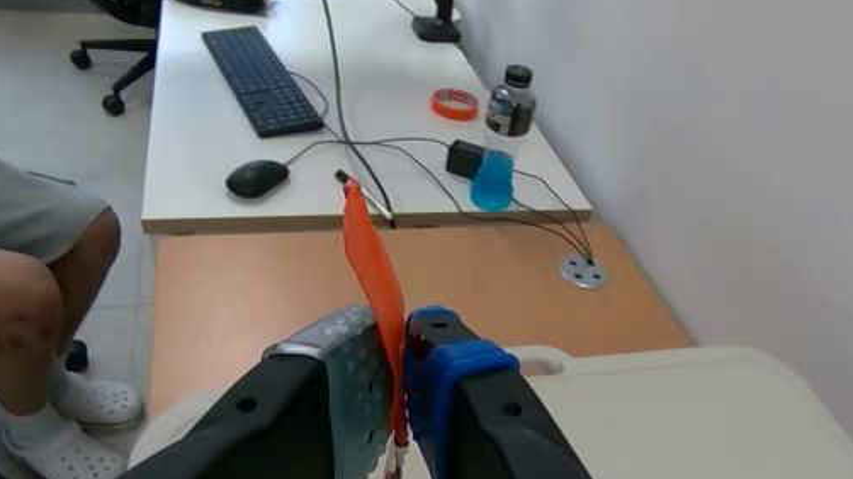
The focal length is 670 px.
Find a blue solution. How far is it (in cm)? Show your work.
Location: (493, 184)
Endpoints: (490, 210), (494, 150)
Size in the image = √((494 - 490)² + (210 - 150)²) = 60 px
Physical size ≈ 9.2 cm
Depth = focal length · physical size / size in the image = 670 · 9.2 / 60 = 102.7 cm
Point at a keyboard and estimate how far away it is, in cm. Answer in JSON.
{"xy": [277, 109], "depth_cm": 113.5}
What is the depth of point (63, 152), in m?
2.091
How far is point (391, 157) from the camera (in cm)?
110.5
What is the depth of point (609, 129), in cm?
107.7
